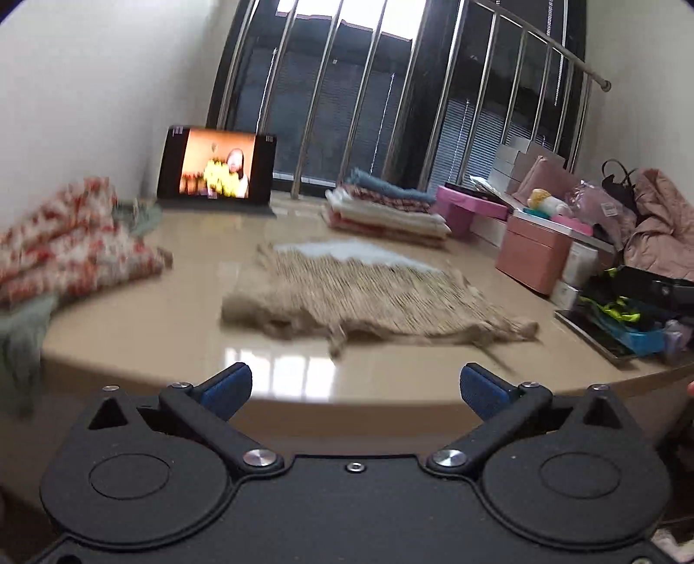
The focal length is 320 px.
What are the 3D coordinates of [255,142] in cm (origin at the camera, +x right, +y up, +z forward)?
(-25.9, 36.6, 74.9)

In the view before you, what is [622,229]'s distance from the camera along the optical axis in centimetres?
66.4

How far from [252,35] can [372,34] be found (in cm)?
39.1

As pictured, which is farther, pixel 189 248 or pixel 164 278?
pixel 189 248

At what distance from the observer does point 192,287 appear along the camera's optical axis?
0.320 m

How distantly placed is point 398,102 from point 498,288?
0.677m

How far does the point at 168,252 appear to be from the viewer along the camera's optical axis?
36.7cm

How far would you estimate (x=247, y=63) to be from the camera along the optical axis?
0.816 m

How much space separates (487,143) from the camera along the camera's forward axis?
1.010 meters

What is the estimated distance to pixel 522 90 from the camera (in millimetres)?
946

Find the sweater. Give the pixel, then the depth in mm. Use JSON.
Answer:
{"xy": [368, 300], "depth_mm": 391}

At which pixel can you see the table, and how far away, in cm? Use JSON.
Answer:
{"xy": [173, 321], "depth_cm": 25.5}

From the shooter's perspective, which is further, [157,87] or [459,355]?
[157,87]

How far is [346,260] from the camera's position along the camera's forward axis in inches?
19.49

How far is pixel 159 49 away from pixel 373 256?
68.6 centimetres

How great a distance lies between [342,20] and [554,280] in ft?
3.112

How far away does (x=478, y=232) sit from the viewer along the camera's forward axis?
0.900 meters

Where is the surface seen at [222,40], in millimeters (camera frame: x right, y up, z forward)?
(-433, 791, 757)

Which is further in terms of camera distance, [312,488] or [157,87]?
[157,87]
